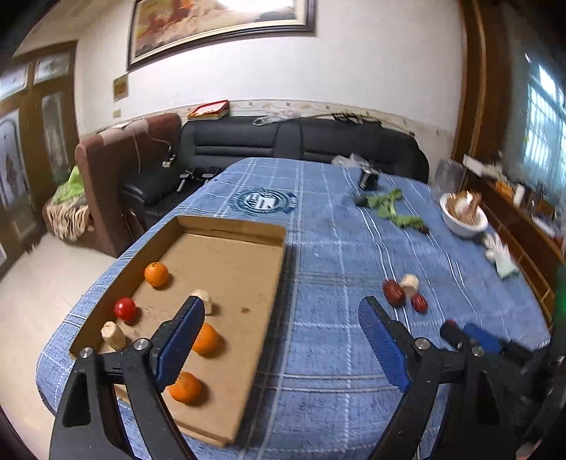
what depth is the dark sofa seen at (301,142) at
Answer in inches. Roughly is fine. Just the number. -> 52
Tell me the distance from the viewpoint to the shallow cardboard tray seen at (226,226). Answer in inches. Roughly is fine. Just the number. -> 14
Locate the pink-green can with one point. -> Pink-green can not found.
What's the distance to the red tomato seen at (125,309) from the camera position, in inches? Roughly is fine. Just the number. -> 8
